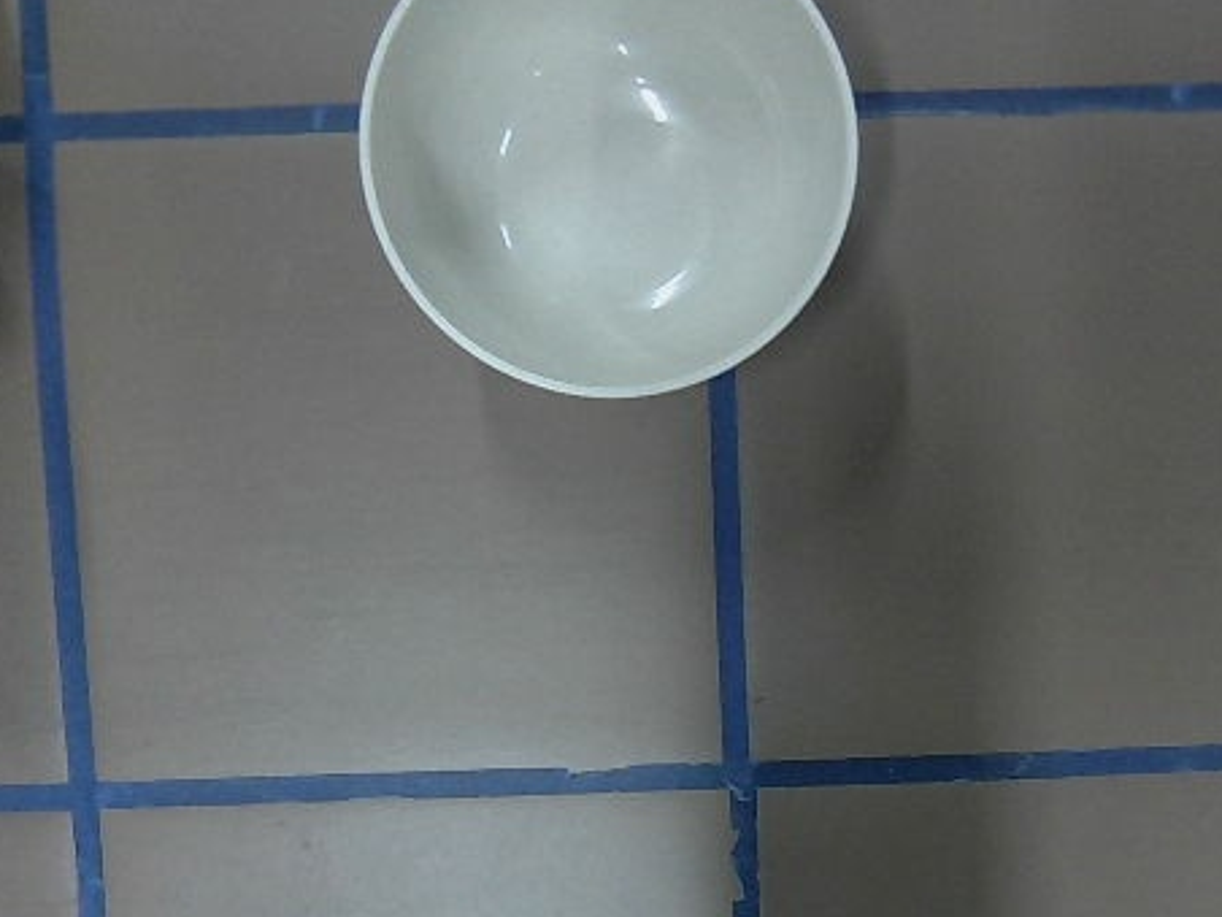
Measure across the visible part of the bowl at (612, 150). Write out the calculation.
Physical span ≈ 14.9 cm
Edges: (363, 182), (852, 182)
Span in the image = 852 - 363 = 489 px
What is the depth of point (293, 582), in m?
0.456
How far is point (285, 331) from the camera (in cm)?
45.0
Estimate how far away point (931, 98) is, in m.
0.448
